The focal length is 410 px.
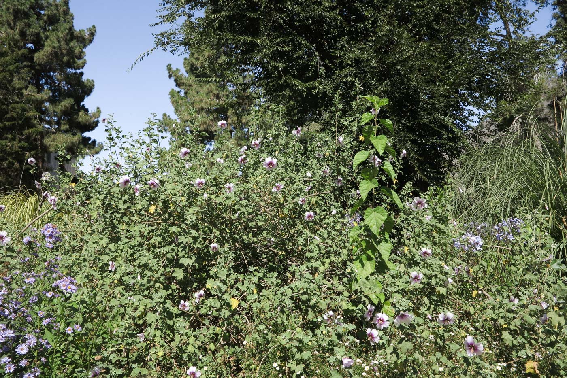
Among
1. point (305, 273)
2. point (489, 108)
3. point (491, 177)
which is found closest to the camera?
point (305, 273)

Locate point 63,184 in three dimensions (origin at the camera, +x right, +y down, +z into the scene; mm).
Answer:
(-2095, -44, 3871)

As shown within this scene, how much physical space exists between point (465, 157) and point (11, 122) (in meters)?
16.8

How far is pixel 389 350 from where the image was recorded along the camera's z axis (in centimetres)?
216

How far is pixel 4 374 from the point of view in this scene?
2150 millimetres

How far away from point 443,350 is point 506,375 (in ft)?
1.17

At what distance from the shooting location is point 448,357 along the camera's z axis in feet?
8.41

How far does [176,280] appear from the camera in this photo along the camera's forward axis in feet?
9.37

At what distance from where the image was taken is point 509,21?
9.49m

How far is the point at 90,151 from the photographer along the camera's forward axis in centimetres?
421

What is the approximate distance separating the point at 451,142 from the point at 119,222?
6.14 metres

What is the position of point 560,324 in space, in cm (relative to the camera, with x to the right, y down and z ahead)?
(161, 79, 236)

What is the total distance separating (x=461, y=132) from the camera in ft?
24.3

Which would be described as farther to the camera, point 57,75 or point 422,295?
point 57,75

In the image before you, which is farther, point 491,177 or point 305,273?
point 491,177

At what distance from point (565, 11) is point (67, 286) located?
20803 millimetres

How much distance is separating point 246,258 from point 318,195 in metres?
0.85

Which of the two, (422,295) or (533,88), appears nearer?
(422,295)

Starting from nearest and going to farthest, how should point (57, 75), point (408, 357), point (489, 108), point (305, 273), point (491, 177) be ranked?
1. point (408, 357)
2. point (305, 273)
3. point (491, 177)
4. point (489, 108)
5. point (57, 75)

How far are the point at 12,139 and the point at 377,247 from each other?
1785 centimetres

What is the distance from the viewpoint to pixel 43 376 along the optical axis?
2287 millimetres

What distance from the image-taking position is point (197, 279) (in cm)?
294

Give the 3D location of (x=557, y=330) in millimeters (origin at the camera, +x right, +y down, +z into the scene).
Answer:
(1690, 872, 2512)
